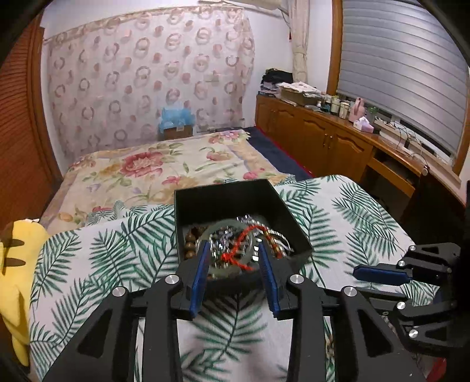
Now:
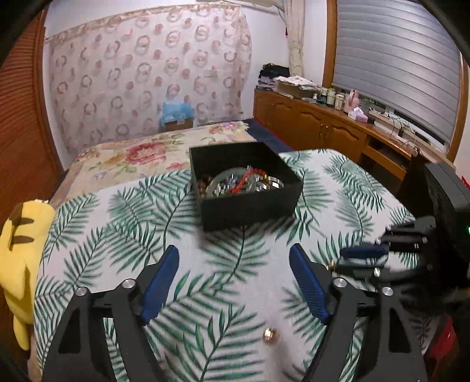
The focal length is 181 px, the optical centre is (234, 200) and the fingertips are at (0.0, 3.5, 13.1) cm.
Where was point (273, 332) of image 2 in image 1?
out of view
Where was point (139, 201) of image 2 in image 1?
[121, 250]
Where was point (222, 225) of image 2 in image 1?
[214, 295]
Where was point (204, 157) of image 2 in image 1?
[193, 204]
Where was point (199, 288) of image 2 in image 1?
[188, 365]
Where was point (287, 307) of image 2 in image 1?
out of view
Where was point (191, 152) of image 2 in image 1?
[177, 197]
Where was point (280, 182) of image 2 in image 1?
[285, 241]
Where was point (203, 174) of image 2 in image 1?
[192, 222]
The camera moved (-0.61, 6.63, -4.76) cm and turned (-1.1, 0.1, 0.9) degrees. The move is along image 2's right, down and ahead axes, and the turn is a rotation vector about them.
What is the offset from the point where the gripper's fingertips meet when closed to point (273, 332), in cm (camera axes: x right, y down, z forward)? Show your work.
In image 1: out of view, so can't triangulate
Depth ≈ 13.0 cm
Right of the camera ≈ 3.5 cm
Down from the camera ≈ 12.1 cm
From the fingertips = (right, down, depth) - fingertips = (3.5, 12.1, 13.0) - (0.0, 3.5, 13.1) = (3.5, 8.6, -0.1) cm
Between the fingers? no
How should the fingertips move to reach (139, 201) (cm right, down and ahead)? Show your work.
In image 1: (121, 250)
Lens distortion: too large to triangulate
Depth ≈ 25.3 cm
Right of the camera ≈ -14.8 cm
Down from the camera ≈ 0.2 cm
From the fingertips = (right, down, depth) - fingertips = (-14.8, 0.2, 25.3) - (0.0, 3.5, 13.1) = (-14.8, -3.3, 12.2) cm
Between the fingers? no
